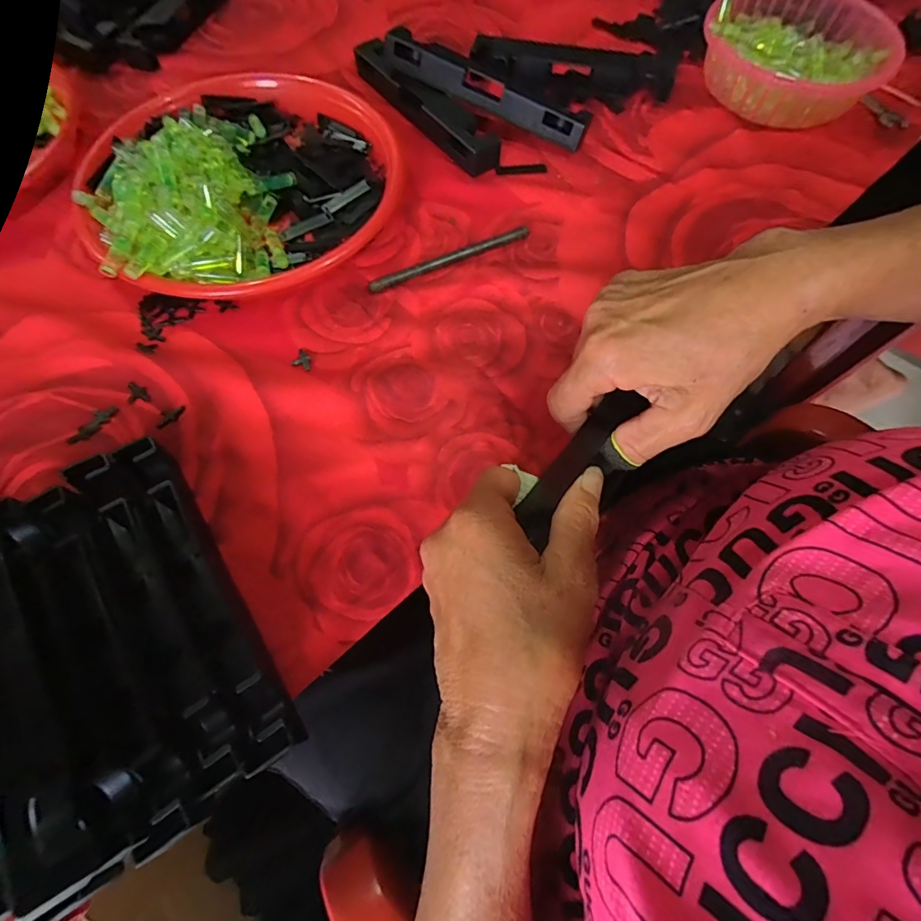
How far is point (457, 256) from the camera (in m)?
0.371
